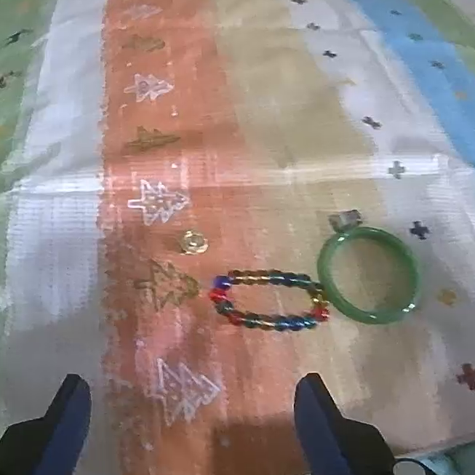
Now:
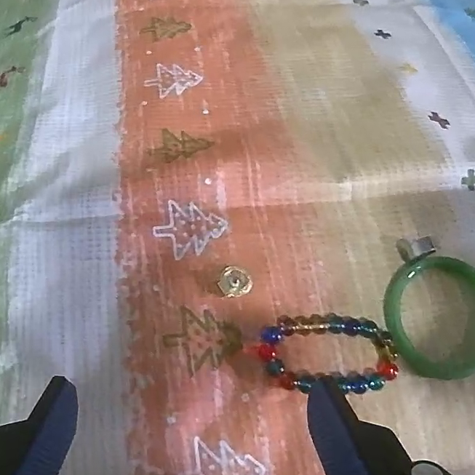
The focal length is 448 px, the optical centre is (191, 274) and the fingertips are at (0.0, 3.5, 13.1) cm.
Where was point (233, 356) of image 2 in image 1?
[191, 299]
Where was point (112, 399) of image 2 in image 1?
[91, 329]
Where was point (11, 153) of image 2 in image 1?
[9, 142]
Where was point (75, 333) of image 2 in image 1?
[61, 279]
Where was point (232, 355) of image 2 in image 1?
[190, 298]
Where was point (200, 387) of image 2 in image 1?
[164, 320]
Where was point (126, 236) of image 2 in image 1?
[106, 206]
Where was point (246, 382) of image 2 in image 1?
[202, 319]
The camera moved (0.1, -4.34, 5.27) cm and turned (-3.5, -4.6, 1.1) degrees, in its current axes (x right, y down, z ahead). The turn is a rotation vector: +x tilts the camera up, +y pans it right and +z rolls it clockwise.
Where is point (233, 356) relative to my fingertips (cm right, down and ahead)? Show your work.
Match in image 1: (191, 299)
Lens distortion: small
Without the rotation = (191, 299) rotated by (3.5, 4.6, -1.1) degrees = (227, 271)
Shift in y = 271 - 356 = -85 px
Pixels from centre = 271 - 274 = -3 px
Depth = (focal length · move down - pixels from centre · move ahead) / shift = (448 · (-4.34) - (-3) · 5.27) / (-85) = (-1944.32 - (-15.81)) / (-85) = -1928.51 / (-85) = 22.7 cm
Right of the camera = (x - centre x) · depth / focal length = (233 - 191) · 22.7 / 448 = 2.1 cm
Down from the camera = (y - centre y) · depth / focal length = (356 - 274) · 22.7 / 448 = 4.2 cm
From the fingertips = (right, down, depth) - fingertips = (2.1, 4.2, 22.7) - (0.0, 3.5, 13.1) = (2.1, 0.7, 9.6) cm
If I closed now, would that point be between the fingertips? no
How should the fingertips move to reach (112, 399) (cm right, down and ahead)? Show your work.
Match in image 1: (91, 329)
Lens distortion: small
Without the rotation = (91, 329) rotated by (3.5, 4.6, -1.1) degrees = (129, 302)
Shift in y = 302 - 399 = -97 px
Pixels from centre = 302 - 274 = 28 px
Depth = (focal length · move down - pixels from centre · move ahead) / shift = (448 · (-4.34) - 28 · 5.27) / (-97) = (-1944.32 - 147.56) / (-97) = -2091.88 / (-97) = 21.6 cm
Right of the camera ≈ -3.9 cm
Down from the camera ≈ 6.3 cm
From the fingertips = (right, down, depth) - fingertips = (-3.9, 6.3, 21.6) - (0.0, 3.5, 13.1) = (-3.9, 2.8, 8.5) cm
If I closed now, would that point be between the fingertips? no
